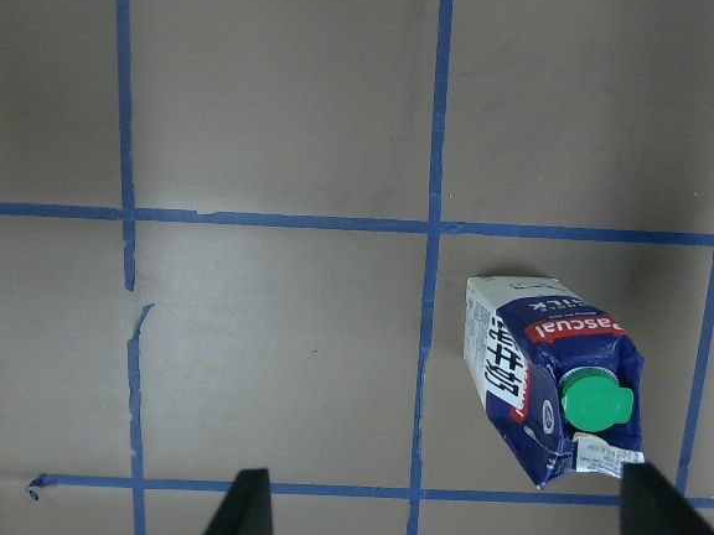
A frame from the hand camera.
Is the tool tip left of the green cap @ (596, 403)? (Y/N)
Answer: Y.
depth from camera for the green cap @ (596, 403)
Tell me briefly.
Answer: Its depth is about 29.4 centimetres.
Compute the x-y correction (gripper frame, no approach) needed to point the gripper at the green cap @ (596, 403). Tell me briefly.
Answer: The gripper should go 8.9 centimetres right and 2.5 centimetres down.
